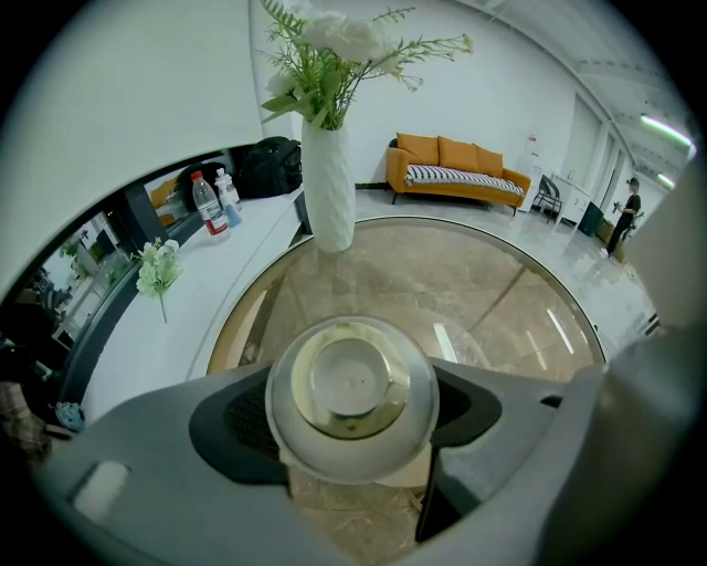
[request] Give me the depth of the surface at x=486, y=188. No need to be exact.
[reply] 1.4 m.
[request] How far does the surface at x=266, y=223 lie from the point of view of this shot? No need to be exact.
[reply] 0.6 m.
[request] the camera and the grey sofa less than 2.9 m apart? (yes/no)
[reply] The camera can't see the grey sofa from here.
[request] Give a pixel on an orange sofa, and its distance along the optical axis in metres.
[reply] x=457, y=168, 1.5 m
